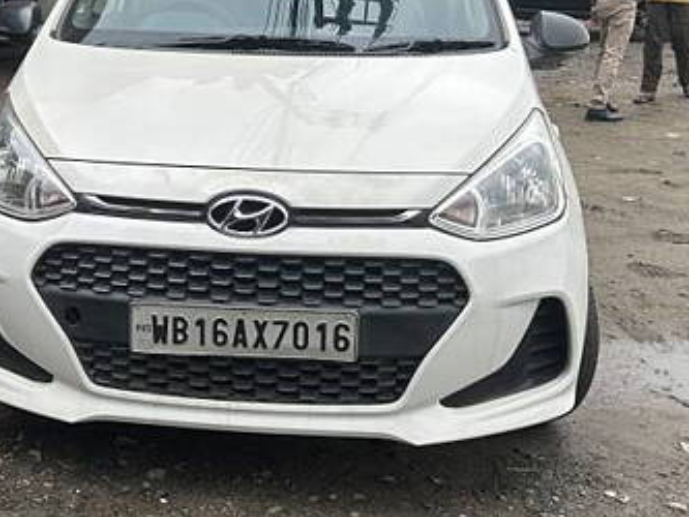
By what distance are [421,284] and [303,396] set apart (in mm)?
414

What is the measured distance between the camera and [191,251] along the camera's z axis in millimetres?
2680

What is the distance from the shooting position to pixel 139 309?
2.71 metres

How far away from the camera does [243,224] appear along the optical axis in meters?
2.68

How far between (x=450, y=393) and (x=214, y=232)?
729mm

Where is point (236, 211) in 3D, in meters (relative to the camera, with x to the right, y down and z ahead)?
(-0.26, -0.11, 2.69)

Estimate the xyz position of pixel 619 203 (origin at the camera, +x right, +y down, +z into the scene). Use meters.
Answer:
(1.56, -0.31, 6.46)

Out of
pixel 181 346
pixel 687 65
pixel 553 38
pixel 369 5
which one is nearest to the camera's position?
pixel 181 346

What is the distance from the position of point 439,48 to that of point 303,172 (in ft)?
3.49

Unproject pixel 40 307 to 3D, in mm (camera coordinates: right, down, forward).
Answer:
(-775, 124, 2759)

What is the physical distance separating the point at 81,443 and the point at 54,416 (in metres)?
0.38

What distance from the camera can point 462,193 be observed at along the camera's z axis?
9.28 feet

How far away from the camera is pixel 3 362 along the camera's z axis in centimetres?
290

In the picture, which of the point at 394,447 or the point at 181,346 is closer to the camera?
the point at 181,346

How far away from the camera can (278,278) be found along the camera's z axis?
270 cm

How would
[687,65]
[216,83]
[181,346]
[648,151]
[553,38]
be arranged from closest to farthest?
1. [181,346]
2. [216,83]
3. [553,38]
4. [648,151]
5. [687,65]

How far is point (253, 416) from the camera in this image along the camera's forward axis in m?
2.79

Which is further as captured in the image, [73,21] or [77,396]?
[73,21]

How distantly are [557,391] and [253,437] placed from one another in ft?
2.95

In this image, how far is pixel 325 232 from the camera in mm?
2698

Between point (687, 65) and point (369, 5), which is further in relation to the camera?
point (687, 65)

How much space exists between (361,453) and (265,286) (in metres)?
0.76

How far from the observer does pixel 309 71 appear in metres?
3.37
